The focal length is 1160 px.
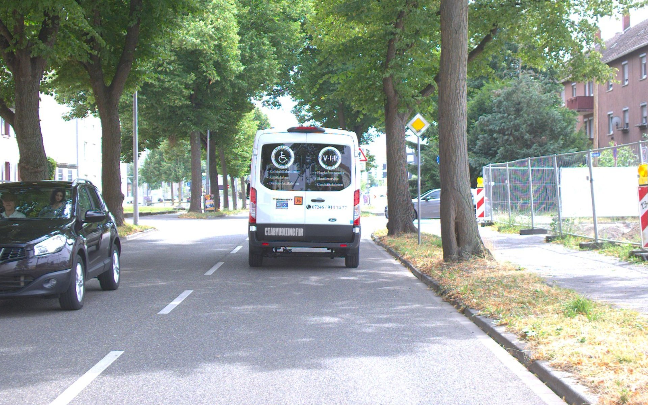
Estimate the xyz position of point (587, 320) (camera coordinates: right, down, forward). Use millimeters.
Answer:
(2706, 1231, 11776)

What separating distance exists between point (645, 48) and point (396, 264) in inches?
1903

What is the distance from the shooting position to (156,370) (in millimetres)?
9359

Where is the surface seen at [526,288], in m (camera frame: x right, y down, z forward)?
(2.73, 1.19, 15.43)

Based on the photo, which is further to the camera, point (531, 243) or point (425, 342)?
point (531, 243)

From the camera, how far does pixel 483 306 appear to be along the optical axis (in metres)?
13.4

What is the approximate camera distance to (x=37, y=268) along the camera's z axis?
44.8 ft

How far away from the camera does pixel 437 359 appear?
10.1 meters

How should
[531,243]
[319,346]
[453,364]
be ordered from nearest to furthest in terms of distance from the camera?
[453,364]
[319,346]
[531,243]

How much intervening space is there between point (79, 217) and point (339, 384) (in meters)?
7.95

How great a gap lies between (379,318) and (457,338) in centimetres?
192

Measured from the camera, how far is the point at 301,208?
19533 millimetres

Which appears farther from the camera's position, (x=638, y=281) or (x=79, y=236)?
(x=638, y=281)

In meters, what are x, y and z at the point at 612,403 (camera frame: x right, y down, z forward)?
(1.81, 1.27, 7.19)

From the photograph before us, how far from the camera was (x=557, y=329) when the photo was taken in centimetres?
1092

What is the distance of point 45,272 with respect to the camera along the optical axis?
45.2ft

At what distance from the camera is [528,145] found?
58.3m

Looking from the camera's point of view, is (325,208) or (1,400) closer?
(1,400)

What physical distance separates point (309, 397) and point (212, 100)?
52.7 metres

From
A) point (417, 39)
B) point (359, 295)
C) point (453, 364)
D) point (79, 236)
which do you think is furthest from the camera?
point (417, 39)

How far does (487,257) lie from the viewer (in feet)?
61.7

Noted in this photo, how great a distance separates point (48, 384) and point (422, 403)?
2828 mm

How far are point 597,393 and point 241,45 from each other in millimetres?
48673
